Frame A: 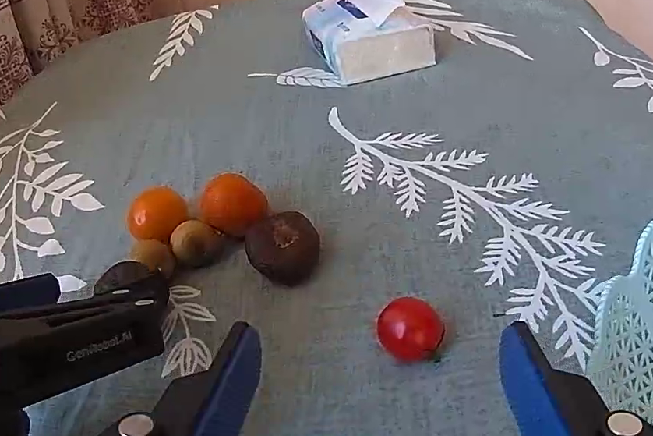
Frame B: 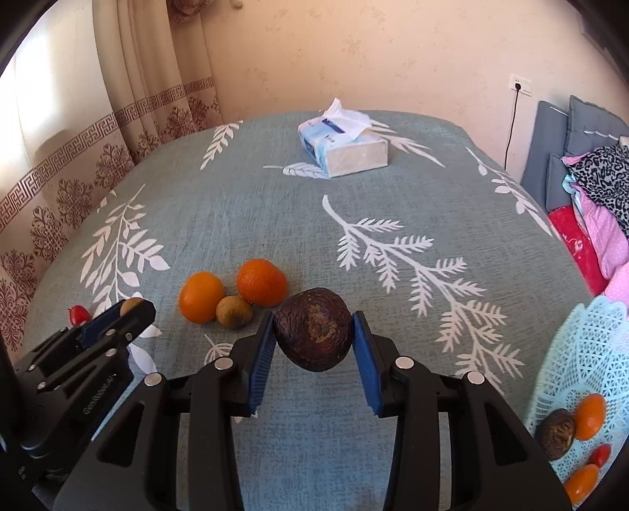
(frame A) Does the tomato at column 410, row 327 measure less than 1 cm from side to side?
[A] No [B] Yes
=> [A]
